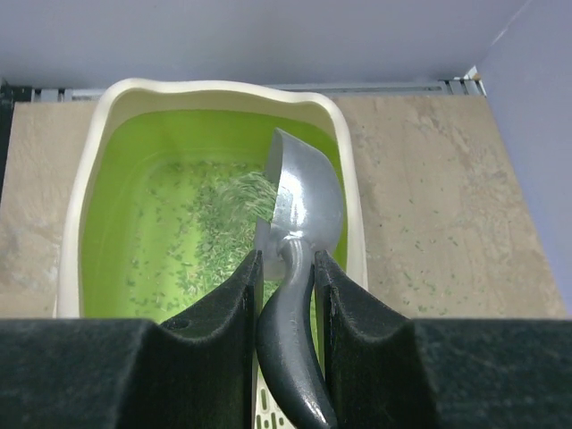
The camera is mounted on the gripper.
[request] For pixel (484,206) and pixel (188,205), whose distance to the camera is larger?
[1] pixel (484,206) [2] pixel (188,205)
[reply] 1
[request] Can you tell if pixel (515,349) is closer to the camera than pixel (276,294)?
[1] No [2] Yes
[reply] 2
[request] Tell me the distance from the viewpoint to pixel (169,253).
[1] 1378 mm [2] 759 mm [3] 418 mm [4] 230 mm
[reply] 3
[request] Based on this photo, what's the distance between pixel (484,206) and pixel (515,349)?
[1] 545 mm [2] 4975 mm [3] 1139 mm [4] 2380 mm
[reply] 1
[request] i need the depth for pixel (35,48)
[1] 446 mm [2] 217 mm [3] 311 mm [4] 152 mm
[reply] 1
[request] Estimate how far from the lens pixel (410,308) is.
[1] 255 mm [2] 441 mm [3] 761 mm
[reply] 2
